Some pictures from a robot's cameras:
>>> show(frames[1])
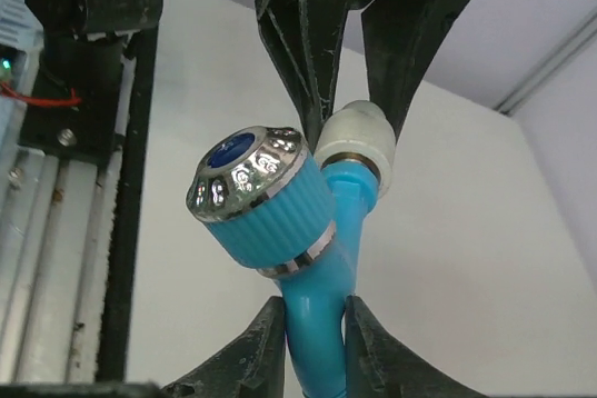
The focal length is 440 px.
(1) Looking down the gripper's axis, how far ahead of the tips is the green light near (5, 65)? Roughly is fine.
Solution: Approx. 30 cm
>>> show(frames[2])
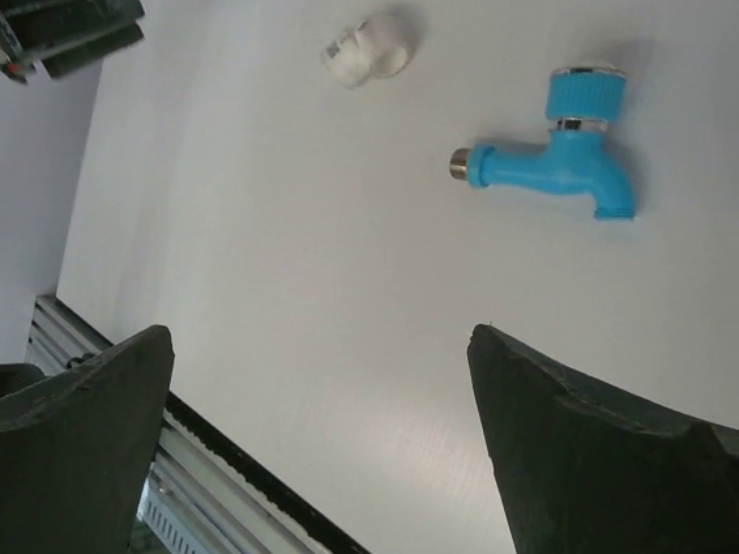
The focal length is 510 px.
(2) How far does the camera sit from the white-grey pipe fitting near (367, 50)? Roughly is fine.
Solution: Approx. 37 cm
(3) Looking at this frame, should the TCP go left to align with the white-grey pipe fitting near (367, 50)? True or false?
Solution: False
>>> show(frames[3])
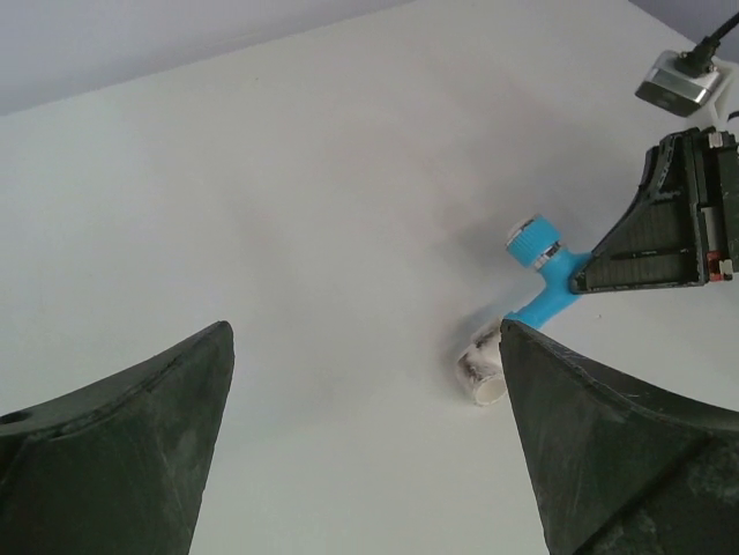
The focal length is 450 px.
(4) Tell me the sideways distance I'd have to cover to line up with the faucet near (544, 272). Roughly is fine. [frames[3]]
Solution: 13 cm right
